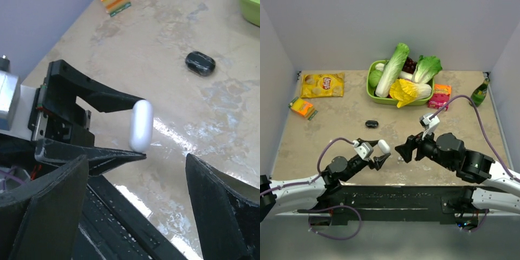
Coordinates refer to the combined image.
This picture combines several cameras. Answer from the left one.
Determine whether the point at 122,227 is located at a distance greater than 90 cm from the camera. no
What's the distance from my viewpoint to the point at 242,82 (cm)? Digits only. 40.5
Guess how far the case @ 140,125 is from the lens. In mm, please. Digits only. 248
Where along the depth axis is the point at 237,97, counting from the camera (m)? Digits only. 0.398
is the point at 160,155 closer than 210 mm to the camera no
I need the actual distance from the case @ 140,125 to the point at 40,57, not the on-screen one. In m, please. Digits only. 0.578
